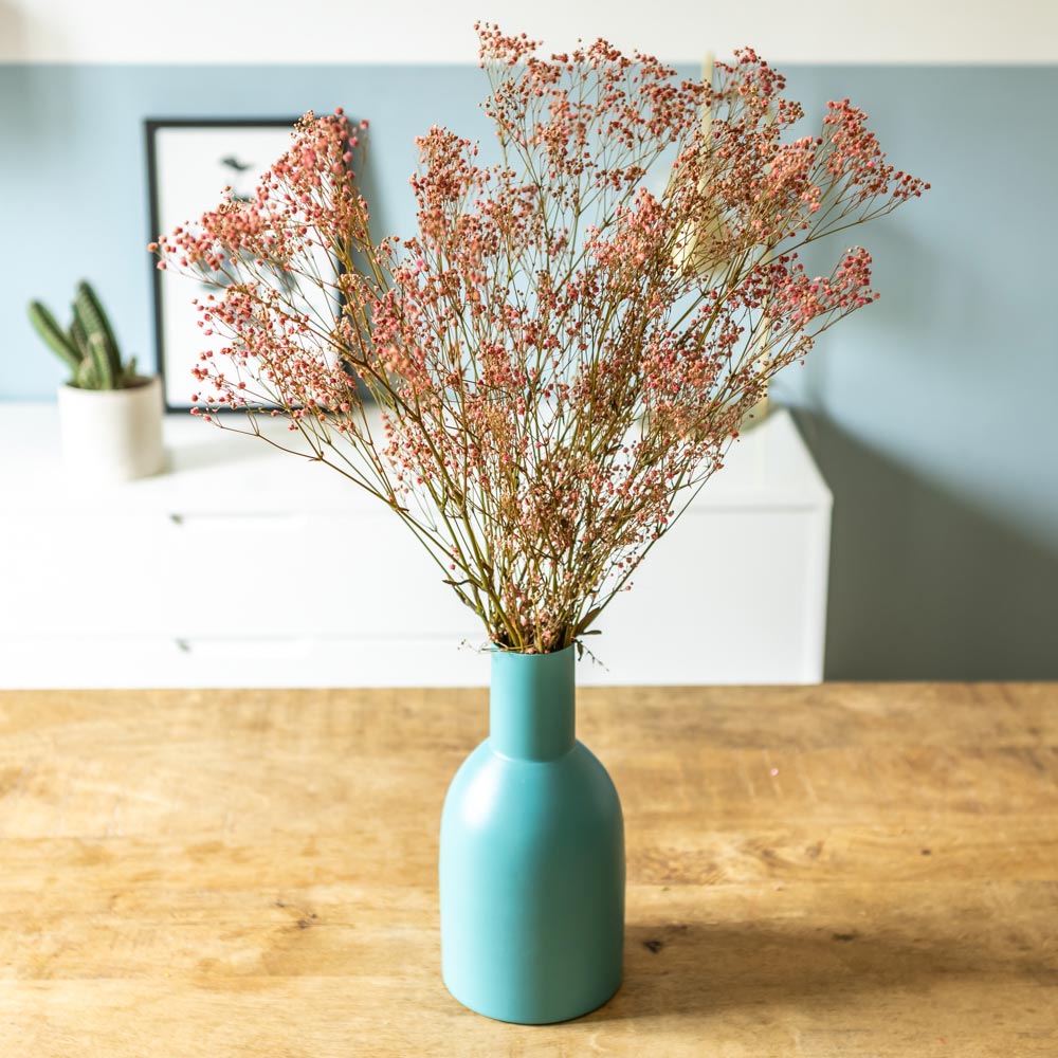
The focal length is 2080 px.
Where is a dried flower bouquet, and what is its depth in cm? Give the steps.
Position in the image: (543, 310)
Endpoints: (225, 426), (903, 172)
Span in the image = √((903 − 225)² + (426 − 172)²) = 724 px
Real span ≈ 47.9 cm
Distance = focal length × real span ÷ span in the image = 2080 × 47.9 ÷ 724 = 137.6 cm
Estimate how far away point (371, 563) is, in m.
2.579
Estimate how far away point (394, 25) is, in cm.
276.1
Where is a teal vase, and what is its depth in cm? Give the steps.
Position in the image: (532, 856)
Endpoints: (532, 656), (532, 1024)
Span in the image = 1024 − 656 = 368 px
Real span ≈ 25.8 cm
Distance = focal length × real span ÷ span in the image = 2080 × 25.8 ÷ 368 = 145.8 cm
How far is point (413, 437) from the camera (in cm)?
138.8
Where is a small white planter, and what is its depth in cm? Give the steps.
Position in the image: (112, 431)
Endpoints: (61, 434), (161, 427)
Span in the image = √((161 − 61)² + (434 − 427)²) = 100 px
Real span ≈ 12.3 cm
Distance = focal length × real span ÷ span in the image = 2080 × 12.3 ÷ 100 = 255.8 cm
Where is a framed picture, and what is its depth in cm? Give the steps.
Position in the image: (185, 200)
Endpoints: (166, 407), (217, 120)
Span in the image = √((217 − 166)² + (407 − 120)²) = 291 px
Real span ≈ 39.5 cm
Distance = focal length × real span ÷ span in the image = 2080 × 39.5 ÷ 291 = 282.3 cm
